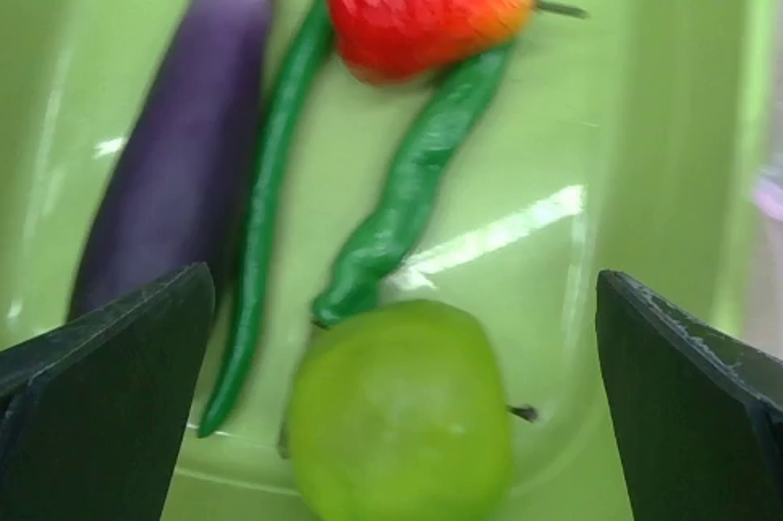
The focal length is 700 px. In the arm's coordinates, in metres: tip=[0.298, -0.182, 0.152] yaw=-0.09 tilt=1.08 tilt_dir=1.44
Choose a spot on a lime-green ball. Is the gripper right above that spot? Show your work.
Lime-green ball: pixel (397, 423)
Going straight down, the gripper lands at: (392, 302)
Error right in the image ≈ 0.001 m
Error up in the image ≈ -0.036 m
Image right, in the arm's axes = (cos(yaw), sin(yaw)) = (cos(-0.09), sin(-0.09)) = (0.996, -0.090)
Image up, in the arm's axes = (-sin(yaw), cos(yaw)) = (0.090, 0.996)
Move = error right × image right + error up × image up = 0.001 × (0.996, -0.090) + (-0.036) × (0.090, 0.996) = (-0.002, -0.036) m
New position = tip + move = (0.298, -0.182) + (-0.002, -0.036) = (0.296, -0.218) m
Length of the move = √((-0.002)² + (-0.036)²) = 0.036 m
Lined up (within 0.02 m)? 0.036 ≥ 0.02, so no
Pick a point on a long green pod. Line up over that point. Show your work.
Long green pod: pixel (429, 139)
Going straight down, the gripper lands at: (392, 302)
Error right in the image ≈ 0.013 m
Error up in the image ≈ 0.064 m
Image right, in the arm's axes = (cos(yaw), sin(yaw)) = (cos(-0.09), sin(-0.09)) = (0.996, -0.090)
Image up, in the arm's axes = (-sin(yaw), cos(yaw)) = (0.090, 0.996)
Move = error right × image right + error up × image up = 0.013 × (0.996, -0.090) + 0.064 × (0.090, 0.996) = (0.019, 0.063) m
New position = tip + move = (0.298, -0.182) + (0.019, 0.063) = (0.317, -0.119) m
Length of the move = √(0.019² + 0.063²) = 0.066 m
Lined up before moving (within 0.02 m)? 0.066 ≥ 0.02, so no
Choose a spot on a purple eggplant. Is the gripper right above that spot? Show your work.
Purple eggplant: pixel (178, 139)
Going straight down, the gripper lands at: (392, 302)
Error right in the image ≈ -0.078 m
Error up in the image ≈ 0.056 m
Image right, in the arm's axes = (cos(yaw), sin(yaw)) = (cos(-0.09), sin(-0.09)) = (0.996, -0.090)
Image up, in the arm's axes = (-sin(yaw), cos(yaw)) = (0.090, 0.996)
Move = error right × image right + error up × image up = -0.078 × (0.996, -0.090) + 0.056 × (0.090, 0.996) = (-0.073, 0.063) m
New position = tip + move = (0.298, -0.182) + (-0.073, 0.063) = (0.225, -0.119) m
Length of the move = √((-0.073)² + 0.063²) = 0.096 m
Lined up (within 0.02 m)? 0.096 ≥ 0.02, so no
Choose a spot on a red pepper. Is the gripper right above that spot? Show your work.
Red pepper: pixel (421, 2)
Going straight down, the gripper lands at: (392, 302)
Error right in the image ≈ 0.007 m
Error up in the image ≈ 0.106 m
Image right, in the arm's axes = (cos(yaw), sin(yaw)) = (cos(-0.09), sin(-0.09)) = (0.996, -0.090)
Image up, in the arm's axes = (-sin(yaw), cos(yaw)) = (0.090, 0.996)
Move = error right × image right + error up × image up = 0.007 × (0.996, -0.090) + 0.106 × (0.090, 0.996) = (0.017, 0.105) m
New position = tip + move = (0.298, -0.182) + (0.017, 0.105) = (0.315, -0.077) m
Length of the move = √(0.017² + 0.105²) = 0.106 m
Lined up (within 0.02 m)? 0.106 ≥ 0.02, so no
